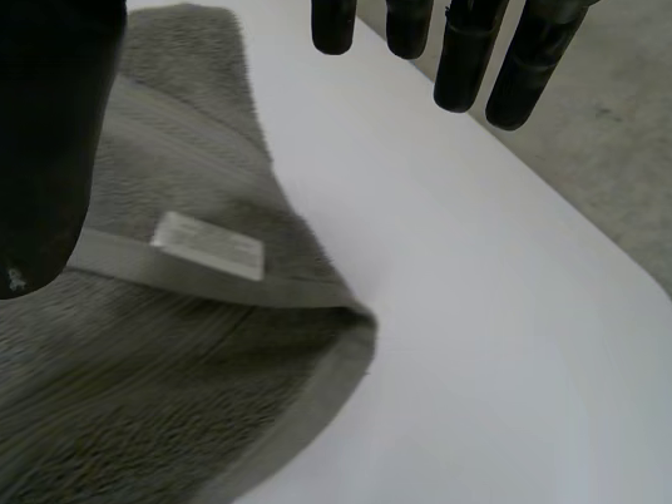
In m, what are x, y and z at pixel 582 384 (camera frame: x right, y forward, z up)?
(0.196, 0.406, -0.105)

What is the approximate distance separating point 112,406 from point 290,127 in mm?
277

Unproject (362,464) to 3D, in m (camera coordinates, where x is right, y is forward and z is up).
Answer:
(0.013, 0.245, -0.103)

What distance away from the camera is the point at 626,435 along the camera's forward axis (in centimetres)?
40.0

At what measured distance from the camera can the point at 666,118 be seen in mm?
573

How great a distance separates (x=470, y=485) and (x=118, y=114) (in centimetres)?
27.1

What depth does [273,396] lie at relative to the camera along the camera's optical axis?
0.728 feet

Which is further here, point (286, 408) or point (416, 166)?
point (416, 166)

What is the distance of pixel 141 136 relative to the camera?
24.5cm

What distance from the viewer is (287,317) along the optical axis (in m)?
0.252

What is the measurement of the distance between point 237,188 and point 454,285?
7.69 inches

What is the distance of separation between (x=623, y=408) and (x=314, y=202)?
30.8 centimetres

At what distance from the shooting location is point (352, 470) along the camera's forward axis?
240 mm

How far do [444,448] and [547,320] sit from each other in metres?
0.200

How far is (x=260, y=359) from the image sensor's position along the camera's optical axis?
0.758 ft

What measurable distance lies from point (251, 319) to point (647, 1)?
0.560 metres

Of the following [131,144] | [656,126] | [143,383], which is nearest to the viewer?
[143,383]

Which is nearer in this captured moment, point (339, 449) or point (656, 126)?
point (339, 449)

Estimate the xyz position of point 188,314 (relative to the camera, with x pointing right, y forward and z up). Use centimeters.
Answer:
(-6.8, 22.5, -2.8)

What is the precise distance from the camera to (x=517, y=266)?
464 millimetres

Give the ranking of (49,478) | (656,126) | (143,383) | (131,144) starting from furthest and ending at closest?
(656,126), (131,144), (143,383), (49,478)

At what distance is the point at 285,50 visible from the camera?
1.586 feet
